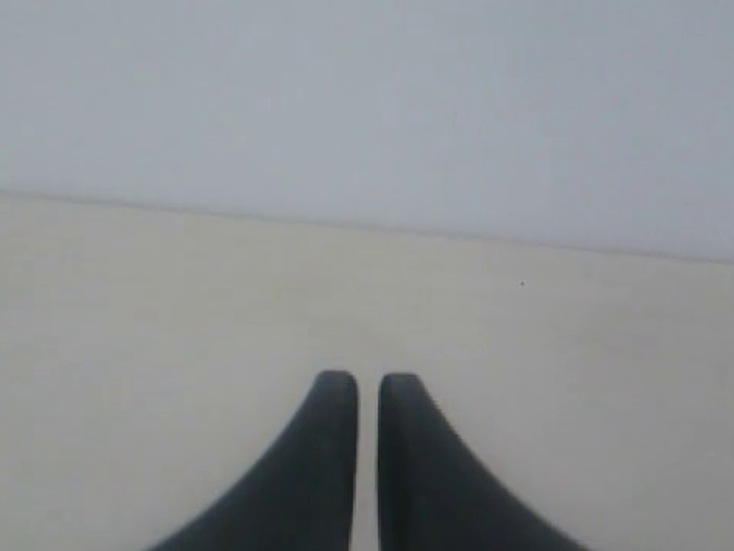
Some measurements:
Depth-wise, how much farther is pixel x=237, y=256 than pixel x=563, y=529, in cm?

16.0 cm.

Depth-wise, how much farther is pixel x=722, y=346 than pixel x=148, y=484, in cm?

7.3 cm.

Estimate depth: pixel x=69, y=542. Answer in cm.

Approximately 29.9 cm.

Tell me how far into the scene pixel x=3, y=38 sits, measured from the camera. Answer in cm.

Estimated at 45.0 cm.

